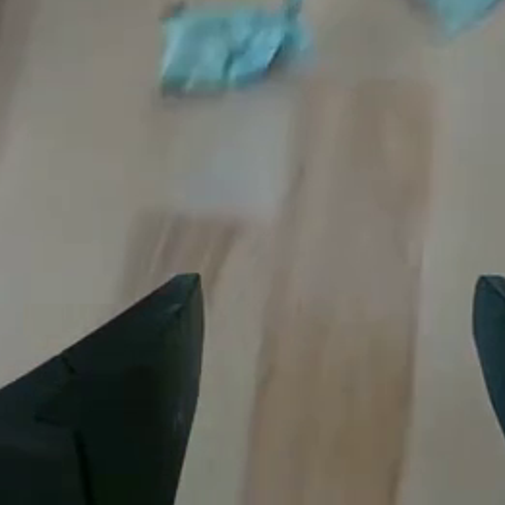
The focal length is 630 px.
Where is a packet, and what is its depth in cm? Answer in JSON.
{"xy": [231, 43], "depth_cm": 18.9}
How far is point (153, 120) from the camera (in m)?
0.19
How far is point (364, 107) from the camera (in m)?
0.19
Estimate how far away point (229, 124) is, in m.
0.19
